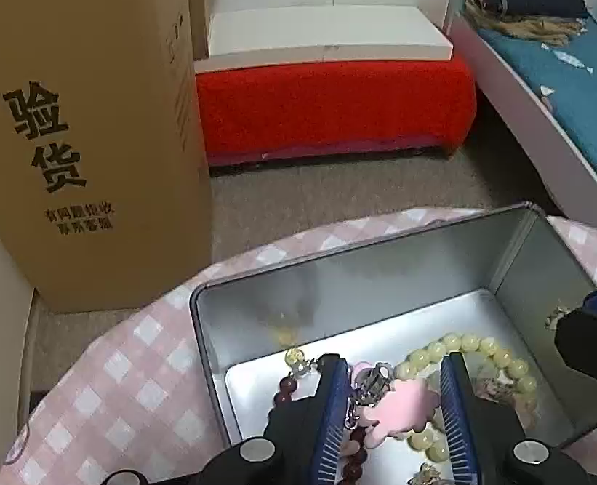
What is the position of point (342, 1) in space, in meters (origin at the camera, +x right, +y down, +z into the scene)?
(0.106, -0.762, 1.275)

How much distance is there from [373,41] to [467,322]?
1.051m

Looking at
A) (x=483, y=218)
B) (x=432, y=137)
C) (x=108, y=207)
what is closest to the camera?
(x=483, y=218)

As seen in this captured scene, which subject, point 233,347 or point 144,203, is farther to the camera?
point 144,203

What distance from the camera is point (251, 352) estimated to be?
196 mm

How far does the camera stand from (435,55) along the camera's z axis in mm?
1107

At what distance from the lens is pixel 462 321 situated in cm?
21.4

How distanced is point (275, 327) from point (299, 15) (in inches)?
48.88

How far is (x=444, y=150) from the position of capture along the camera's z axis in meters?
1.399

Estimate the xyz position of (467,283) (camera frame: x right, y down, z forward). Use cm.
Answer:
(8.4, 2.1, 21.2)

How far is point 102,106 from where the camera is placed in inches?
25.79

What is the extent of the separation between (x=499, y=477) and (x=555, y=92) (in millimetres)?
1090

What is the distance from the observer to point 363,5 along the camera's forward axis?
50.60 inches

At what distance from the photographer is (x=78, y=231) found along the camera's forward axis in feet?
2.784

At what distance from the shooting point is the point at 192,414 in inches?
7.48

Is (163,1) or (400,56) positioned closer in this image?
(163,1)

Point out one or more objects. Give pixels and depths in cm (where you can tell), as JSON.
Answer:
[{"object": "pink flower charm", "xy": [403, 406]}, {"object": "open metal tin", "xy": [513, 270], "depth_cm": 19.6}, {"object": "round counter", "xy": [120, 371], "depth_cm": 20.3}, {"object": "dark red bead bracelet", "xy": [287, 391]}, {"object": "pale yellow bead bracelet", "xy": [487, 350]}, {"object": "tall cardboard box", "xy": [54, 95], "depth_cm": 61.8}]

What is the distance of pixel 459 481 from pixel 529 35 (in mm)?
1327
